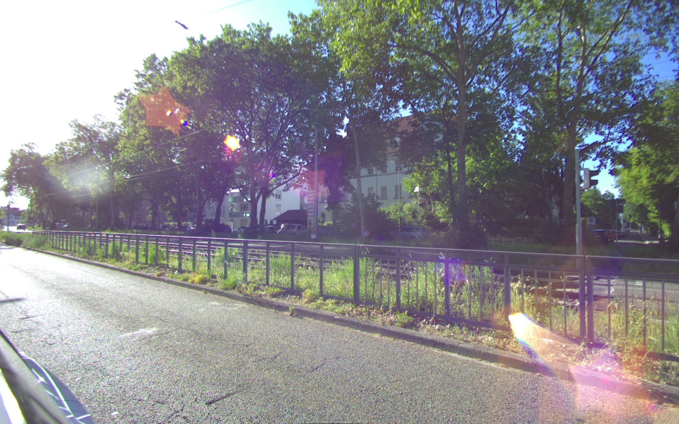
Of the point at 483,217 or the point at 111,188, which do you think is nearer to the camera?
the point at 483,217

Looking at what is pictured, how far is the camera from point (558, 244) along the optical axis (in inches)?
823

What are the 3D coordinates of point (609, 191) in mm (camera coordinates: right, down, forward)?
(61970, -4309, 79582)

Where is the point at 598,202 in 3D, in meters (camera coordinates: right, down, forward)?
(57.98, -1.75, 77.41)

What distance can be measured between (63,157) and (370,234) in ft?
178

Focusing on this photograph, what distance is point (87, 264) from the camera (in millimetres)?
12261

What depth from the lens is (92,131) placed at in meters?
56.9

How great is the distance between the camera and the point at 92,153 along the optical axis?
54322mm

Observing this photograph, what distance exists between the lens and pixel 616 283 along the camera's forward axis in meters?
8.31

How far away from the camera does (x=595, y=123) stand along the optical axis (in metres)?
21.5

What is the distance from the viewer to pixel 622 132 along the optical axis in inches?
793

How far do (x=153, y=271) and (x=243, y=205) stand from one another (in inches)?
2432

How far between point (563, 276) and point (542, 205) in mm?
32993

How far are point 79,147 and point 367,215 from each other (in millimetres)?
53456

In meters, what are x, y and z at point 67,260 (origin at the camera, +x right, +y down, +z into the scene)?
(-10.70, 1.94, 14.17)

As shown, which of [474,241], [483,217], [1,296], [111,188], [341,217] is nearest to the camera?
[1,296]

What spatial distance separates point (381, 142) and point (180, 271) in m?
25.2

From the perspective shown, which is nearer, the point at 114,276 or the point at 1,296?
the point at 1,296

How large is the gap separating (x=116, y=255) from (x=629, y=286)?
15356 mm

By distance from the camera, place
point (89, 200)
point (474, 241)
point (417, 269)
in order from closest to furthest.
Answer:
point (417, 269) → point (474, 241) → point (89, 200)

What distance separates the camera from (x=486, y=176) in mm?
35121

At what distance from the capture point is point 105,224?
67.7 meters

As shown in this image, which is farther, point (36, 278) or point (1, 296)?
point (36, 278)
